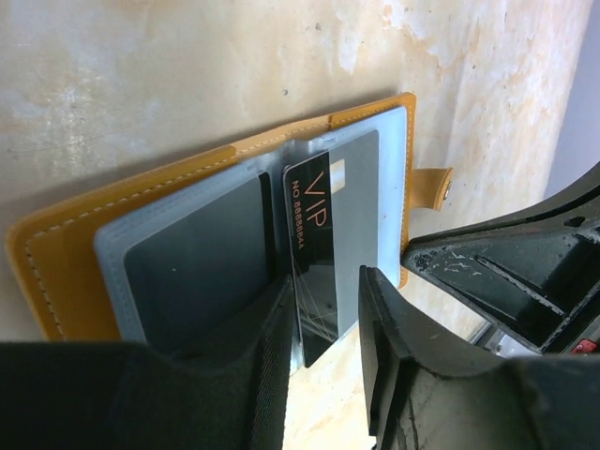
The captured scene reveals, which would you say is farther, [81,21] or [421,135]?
[421,135]

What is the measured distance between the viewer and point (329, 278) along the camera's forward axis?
157mm

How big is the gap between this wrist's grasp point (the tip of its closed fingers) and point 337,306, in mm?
23

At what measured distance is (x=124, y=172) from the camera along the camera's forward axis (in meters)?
0.100

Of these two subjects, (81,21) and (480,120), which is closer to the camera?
(81,21)

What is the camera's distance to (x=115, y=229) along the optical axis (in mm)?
93

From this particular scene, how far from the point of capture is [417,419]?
6.3 cm

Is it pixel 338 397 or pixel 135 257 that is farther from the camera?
pixel 338 397

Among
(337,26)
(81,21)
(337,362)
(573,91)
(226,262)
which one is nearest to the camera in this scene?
(81,21)

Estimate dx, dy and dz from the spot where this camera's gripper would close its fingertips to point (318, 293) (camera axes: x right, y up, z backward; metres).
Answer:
(-0.004, -0.007, -0.005)

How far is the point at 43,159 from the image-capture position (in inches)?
3.40

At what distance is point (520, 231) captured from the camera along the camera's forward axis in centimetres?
18.5

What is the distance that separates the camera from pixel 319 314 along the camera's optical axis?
15.7 centimetres

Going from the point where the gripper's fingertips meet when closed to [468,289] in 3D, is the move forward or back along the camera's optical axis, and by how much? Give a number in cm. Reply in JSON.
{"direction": "forward", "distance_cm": 5.2}

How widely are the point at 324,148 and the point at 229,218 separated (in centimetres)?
4.3

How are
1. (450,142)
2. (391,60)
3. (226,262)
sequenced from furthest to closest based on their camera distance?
1. (450,142)
2. (391,60)
3. (226,262)

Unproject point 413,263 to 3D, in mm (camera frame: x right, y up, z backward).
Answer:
(59, -20, -204)

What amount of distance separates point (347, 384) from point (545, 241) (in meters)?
0.128

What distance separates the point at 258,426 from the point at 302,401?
0.129 m

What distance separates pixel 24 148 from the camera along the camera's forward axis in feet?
0.274

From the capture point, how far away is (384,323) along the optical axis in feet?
0.321

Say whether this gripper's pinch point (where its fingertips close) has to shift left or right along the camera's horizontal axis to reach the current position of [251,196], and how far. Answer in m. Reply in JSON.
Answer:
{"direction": "left", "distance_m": 0.026}

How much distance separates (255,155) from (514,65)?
288mm

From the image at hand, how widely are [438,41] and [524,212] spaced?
99 millimetres

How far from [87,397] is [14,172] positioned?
0.225 ft

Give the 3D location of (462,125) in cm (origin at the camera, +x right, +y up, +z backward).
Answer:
(10.8, 6.6, -26.0)

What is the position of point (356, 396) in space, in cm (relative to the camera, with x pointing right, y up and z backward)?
(3.4, -10.1, -23.8)
